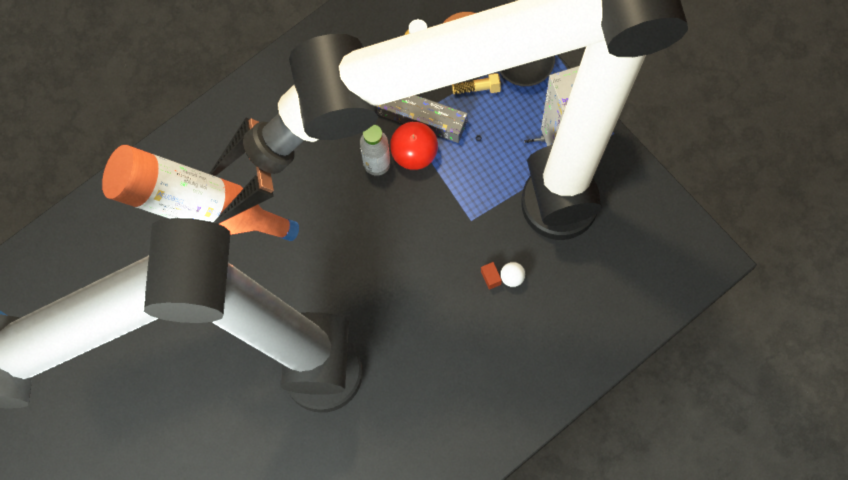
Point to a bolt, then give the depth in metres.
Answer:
[479, 85], 2.370 metres

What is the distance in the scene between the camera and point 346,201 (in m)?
2.338

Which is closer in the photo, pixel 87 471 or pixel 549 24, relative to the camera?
pixel 549 24

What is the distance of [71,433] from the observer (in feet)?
7.311

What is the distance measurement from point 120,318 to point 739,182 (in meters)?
1.959

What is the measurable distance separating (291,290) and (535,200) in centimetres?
42.8

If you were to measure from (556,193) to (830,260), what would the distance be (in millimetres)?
1293

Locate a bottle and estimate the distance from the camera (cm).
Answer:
[375, 151], 225.4 cm

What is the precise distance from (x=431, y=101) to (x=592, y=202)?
1.144 feet

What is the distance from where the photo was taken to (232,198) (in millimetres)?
1952

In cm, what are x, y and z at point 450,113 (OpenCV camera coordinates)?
(4.5, -21.3, 234.2)

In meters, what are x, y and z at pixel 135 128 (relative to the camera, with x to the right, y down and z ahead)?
(-0.699, -0.270, 3.374)

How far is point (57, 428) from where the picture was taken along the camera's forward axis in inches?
87.85

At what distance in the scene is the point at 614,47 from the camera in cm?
163.2

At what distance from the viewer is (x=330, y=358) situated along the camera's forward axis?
207.0 cm

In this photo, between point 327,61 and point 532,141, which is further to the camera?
point 532,141

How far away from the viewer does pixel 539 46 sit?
1.670 m

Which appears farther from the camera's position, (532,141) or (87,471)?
(532,141)

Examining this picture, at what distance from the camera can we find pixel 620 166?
7.699 ft
